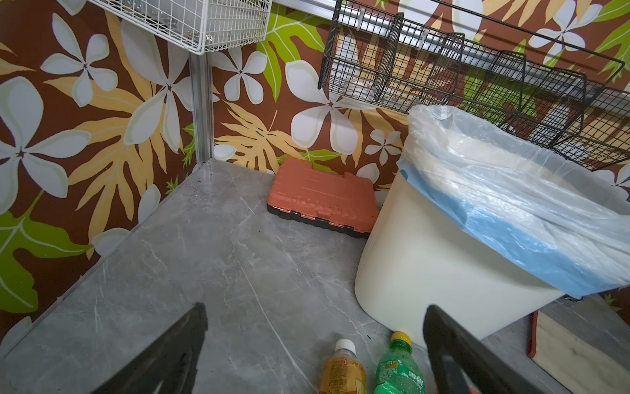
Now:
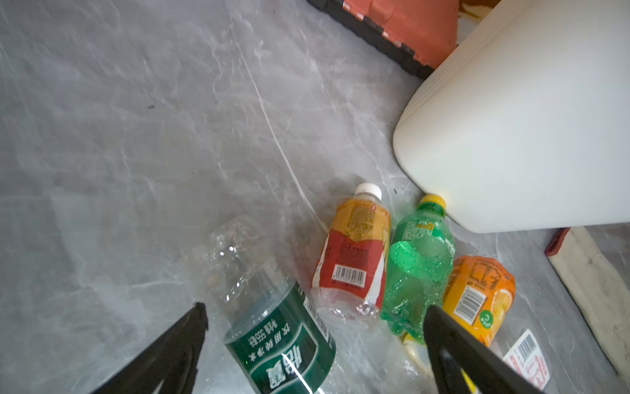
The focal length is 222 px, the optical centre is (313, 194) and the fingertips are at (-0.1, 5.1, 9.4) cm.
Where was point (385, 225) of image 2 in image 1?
[357, 375]
